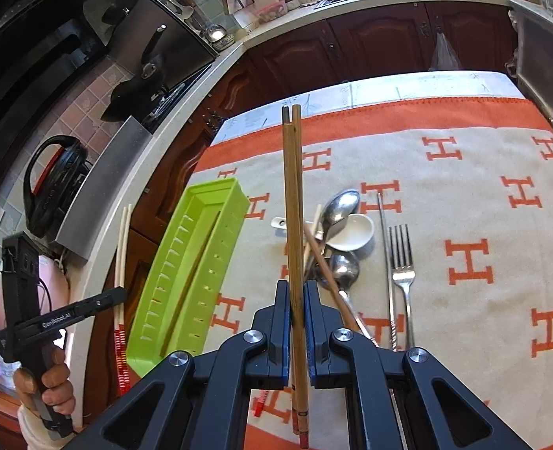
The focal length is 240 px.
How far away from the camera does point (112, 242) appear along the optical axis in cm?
40.8

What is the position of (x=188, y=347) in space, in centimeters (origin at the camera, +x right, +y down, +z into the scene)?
(-10.6, 14.2, 24.6)

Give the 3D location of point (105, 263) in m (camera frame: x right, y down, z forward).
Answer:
(-0.344, 0.073, 0.391)

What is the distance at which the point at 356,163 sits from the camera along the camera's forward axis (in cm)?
29.0

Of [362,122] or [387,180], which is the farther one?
[362,122]

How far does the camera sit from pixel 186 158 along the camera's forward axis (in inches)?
23.82

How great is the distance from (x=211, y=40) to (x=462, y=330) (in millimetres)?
1261

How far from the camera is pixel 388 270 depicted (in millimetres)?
205

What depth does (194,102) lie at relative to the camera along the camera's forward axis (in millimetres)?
594

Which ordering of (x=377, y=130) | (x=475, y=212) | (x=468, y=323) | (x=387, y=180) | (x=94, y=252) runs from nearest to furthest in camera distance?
1. (x=468, y=323)
2. (x=475, y=212)
3. (x=387, y=180)
4. (x=377, y=130)
5. (x=94, y=252)

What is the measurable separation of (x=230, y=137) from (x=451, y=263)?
48.5 centimetres

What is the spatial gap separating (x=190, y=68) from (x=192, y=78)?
0.434 ft

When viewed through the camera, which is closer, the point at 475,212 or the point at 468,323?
the point at 468,323

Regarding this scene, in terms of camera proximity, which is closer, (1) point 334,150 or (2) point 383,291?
(2) point 383,291

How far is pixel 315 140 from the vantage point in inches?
13.89

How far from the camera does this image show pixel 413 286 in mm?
186

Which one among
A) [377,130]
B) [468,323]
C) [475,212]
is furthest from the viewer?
[377,130]

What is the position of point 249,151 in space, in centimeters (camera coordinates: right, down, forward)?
(-5.0, -13.3, 42.6)

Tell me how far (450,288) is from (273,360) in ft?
0.59

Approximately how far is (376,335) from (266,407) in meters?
0.13

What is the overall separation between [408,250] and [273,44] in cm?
93.2

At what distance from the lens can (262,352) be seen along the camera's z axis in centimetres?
7.4

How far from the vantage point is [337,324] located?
86 mm
